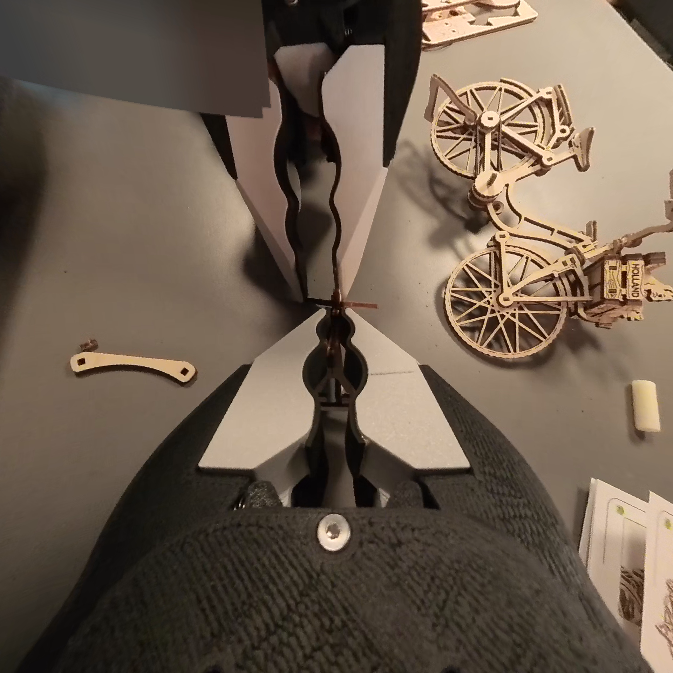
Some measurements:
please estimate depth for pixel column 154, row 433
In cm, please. I'd estimate 13.2 cm.
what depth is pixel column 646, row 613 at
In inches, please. The camera is 4.3 in from pixel column 646, row 613.
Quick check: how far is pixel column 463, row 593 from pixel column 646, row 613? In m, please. roughly 0.137 m
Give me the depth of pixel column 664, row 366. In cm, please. Close to 17.5 cm.
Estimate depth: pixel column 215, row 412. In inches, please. It's 3.1 in away.
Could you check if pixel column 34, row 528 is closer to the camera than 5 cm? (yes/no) No
